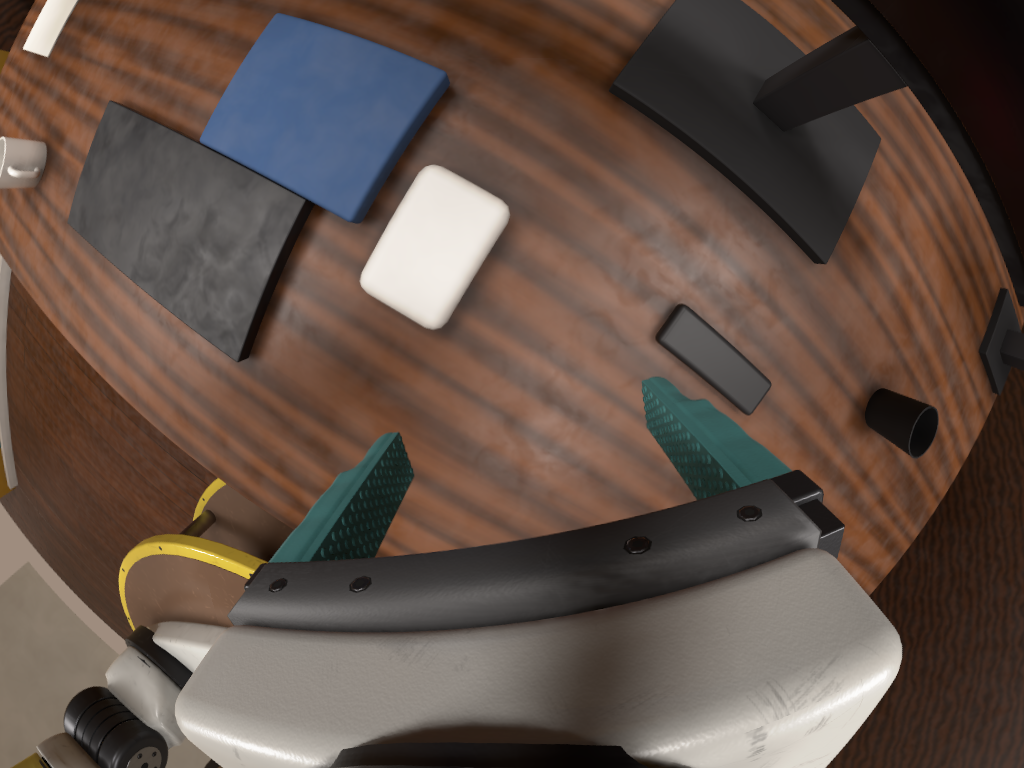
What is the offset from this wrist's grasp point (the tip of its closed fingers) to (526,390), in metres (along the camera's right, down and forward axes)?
(0.009, -0.015, 0.208)

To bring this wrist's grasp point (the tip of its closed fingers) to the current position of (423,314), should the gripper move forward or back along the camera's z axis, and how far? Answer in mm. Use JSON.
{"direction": "forward", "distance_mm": 158}

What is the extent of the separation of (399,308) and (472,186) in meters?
0.12

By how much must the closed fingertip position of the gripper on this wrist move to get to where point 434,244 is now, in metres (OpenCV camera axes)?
(-0.069, -0.136, 0.141)

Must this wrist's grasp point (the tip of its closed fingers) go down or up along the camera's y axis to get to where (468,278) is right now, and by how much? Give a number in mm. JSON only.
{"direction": "up", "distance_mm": 110}

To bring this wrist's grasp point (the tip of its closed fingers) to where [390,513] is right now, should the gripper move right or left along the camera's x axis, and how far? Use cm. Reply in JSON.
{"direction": "left", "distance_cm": 5.3}

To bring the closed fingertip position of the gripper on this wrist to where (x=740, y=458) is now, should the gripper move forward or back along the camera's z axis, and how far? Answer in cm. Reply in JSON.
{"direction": "back", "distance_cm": 8.9}

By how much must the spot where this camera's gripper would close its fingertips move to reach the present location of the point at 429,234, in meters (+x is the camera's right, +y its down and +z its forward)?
(-0.073, -0.144, 0.139)

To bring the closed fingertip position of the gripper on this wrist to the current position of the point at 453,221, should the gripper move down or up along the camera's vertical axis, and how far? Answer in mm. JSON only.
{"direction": "up", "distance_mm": 154}

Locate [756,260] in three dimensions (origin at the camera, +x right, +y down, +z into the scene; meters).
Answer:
(0.244, -0.123, 0.354)

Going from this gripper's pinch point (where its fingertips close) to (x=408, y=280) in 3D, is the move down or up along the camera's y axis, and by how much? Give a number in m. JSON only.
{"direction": "up", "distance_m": 0.108}

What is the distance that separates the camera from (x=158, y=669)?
0.31 metres

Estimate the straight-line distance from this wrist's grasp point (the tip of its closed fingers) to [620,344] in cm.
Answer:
22.5

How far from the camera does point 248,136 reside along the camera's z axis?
29.3cm

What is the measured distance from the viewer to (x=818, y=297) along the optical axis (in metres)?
0.36

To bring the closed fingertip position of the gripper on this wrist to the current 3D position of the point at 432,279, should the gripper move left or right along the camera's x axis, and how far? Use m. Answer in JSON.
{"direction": "left", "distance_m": 0.071}

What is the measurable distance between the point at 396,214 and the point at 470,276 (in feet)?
0.28

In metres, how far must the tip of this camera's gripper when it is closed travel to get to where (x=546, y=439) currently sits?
0.23

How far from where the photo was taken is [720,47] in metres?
0.27

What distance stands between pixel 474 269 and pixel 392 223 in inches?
3.20
